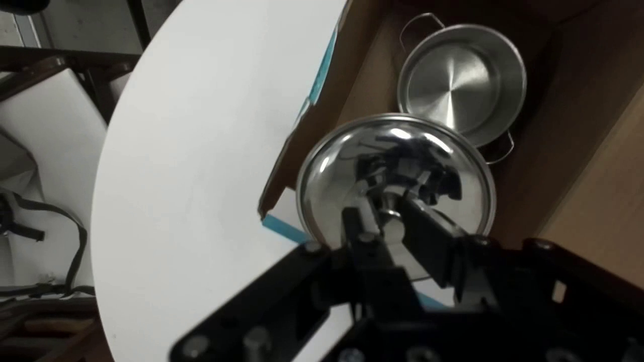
Operator: how far between the silver pot at (455, 77) and the spot at (315, 215)
(Unit: centimetres)
Robot: Around 19.5 cm
Operator: What is the direct line distance between the spot at (249, 29) and the spot at (392, 269), in centimetres?
Robot: Around 35.5 cm
Operator: Which is farther from the spot the photo was taken from, the silver pot at (455, 77) or the spot at (75, 272)?
Robot: The spot at (75, 272)
Operator: Let me know the depth of the spot at (392, 269). (Unit: centimetres)
Robot: Around 10.4 cm
Operator: Please tell me the depth of the spot at (315, 215) as seen from the camera. (Unit: centimetres)
Robot: Around 18.5 cm
Operator: By what amount is the spot at (21, 23) deeper than the spot at (249, 29), in centimetres?
Robot: Around 89.0 cm
Operator: Give me the range from the camera to the spot at (201, 51). (Unit: centimetres)
Robot: Around 40.8 cm
Operator: Tell me how far into the scene the spot at (358, 41) sits, measured from the camera. (Unit: centimetres)
Robot: Around 30.2 cm
